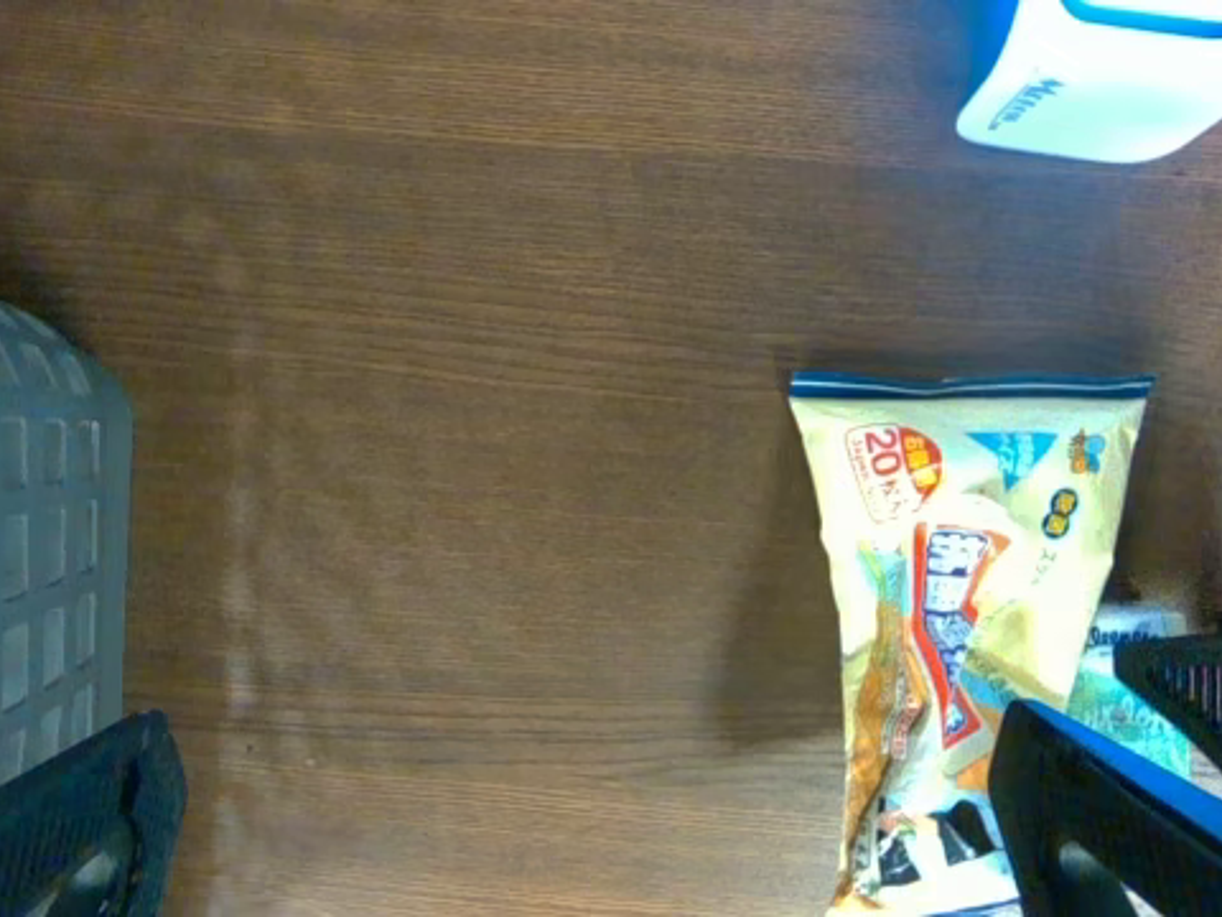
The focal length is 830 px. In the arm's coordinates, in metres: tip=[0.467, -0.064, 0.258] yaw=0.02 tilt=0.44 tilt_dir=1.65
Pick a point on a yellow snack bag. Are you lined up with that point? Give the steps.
Yellow snack bag: pixel (966, 467)
Going straight down, the gripper lands at: (609, 526)
Offset right in the picture ≈ 0.140 m
Offset up in the picture ≈ 0.029 m
Picture right, in the arm's axes = (cos(yaw), sin(yaw)) = (cos(0.02), sin(0.02)) = (1.000, 0.020)
Picture up, in the arm's axes = (-sin(yaw), cos(yaw)) = (-0.020, 1.000)
Move = offset right * picture right + offset up * picture up = 0.140 * (1.000, 0.020) + 0.029 * (-0.020, 1.000) = (0.139, 0.032) m
Goal = tip + move = (0.467, -0.064) + (0.139, 0.032) = (0.606, -0.032) m
Distance to move = sqrt(0.139^2 + 0.032^2) = 0.143 m
Lined up (within 0.02 m)? 0.143 >= 0.02, so no
